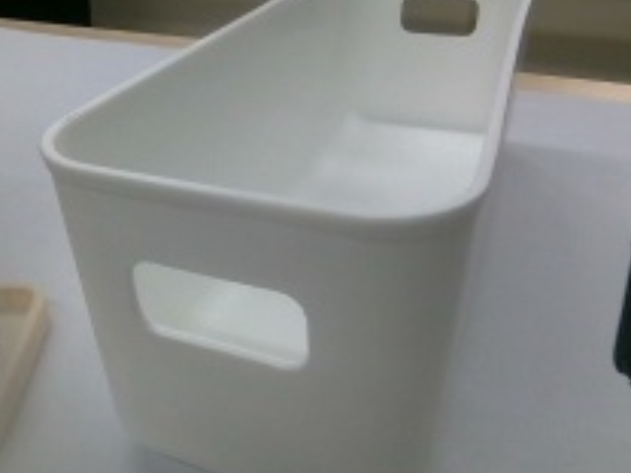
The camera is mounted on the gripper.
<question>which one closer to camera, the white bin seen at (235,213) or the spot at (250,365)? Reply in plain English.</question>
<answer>In the comparison between the white bin seen at (235,213) and the spot at (250,365), the closer to the camera is the white bin seen at (235,213).</answer>
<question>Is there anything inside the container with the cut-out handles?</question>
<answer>No, it looks empty from what I can see.</answer>
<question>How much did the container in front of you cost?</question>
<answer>I can't tell its price by looking.</answer>
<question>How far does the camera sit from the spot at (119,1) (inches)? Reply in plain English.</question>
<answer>The spot at (119,1) appears at a camera distance of 69.1 inches.</answer>
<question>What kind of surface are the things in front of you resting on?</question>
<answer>A smooth, pale grey tabletop.</answer>
